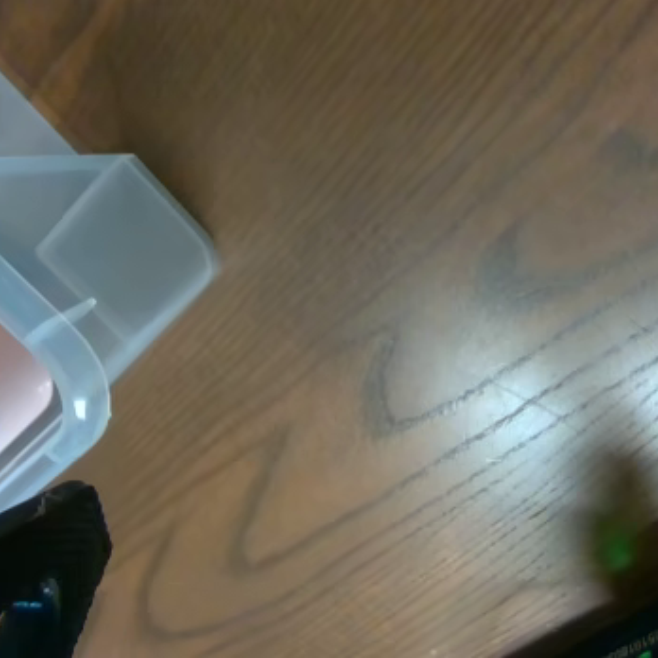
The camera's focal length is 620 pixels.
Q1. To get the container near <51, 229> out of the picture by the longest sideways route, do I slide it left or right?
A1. right

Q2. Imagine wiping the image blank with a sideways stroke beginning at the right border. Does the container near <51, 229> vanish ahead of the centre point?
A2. no

